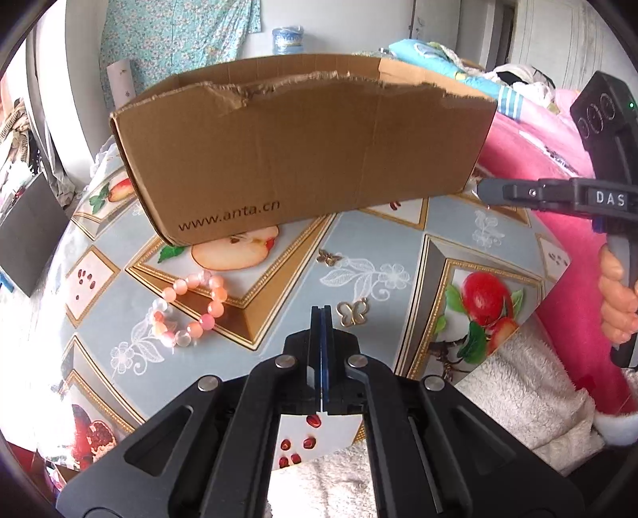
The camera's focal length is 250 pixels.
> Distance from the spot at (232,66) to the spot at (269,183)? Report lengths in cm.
21.2 centimetres
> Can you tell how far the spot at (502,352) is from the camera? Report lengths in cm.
11.9 centimetres
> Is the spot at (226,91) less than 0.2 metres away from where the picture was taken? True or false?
true
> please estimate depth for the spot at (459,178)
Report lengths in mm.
204 millimetres
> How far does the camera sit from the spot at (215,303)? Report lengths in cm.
13.5 centimetres
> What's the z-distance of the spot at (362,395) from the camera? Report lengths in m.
0.068 metres
